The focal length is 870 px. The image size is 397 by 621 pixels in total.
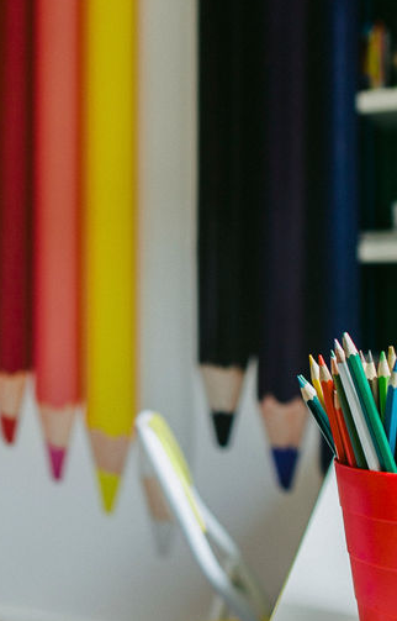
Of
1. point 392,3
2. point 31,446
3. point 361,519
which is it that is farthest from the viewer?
point 31,446

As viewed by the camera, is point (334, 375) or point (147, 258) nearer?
point (334, 375)

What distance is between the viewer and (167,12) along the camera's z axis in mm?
2384

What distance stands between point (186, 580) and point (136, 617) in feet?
0.63

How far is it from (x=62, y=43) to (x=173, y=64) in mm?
342

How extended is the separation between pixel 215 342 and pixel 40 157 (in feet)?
2.46

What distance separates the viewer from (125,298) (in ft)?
7.98

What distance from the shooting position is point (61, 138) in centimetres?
247

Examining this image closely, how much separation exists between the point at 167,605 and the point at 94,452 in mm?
461

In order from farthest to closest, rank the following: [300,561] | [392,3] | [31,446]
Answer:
[31,446]
[392,3]
[300,561]

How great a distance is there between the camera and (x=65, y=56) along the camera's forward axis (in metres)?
2.46

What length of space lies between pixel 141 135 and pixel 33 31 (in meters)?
0.46

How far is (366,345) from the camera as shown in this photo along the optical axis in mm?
2152

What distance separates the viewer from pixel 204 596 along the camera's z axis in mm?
2398

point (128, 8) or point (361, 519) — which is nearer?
point (361, 519)

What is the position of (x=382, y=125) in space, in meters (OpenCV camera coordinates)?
(0.45, -0.45, 2.16)

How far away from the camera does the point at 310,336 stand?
2.21m

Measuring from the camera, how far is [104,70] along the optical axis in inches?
95.3

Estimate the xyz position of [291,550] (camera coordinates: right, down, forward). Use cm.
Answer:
(24, 62, 230)

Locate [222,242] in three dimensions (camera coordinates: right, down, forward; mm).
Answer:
(61, -177, 2277)

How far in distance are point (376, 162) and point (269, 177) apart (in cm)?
27

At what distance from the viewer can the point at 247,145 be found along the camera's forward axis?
225 centimetres
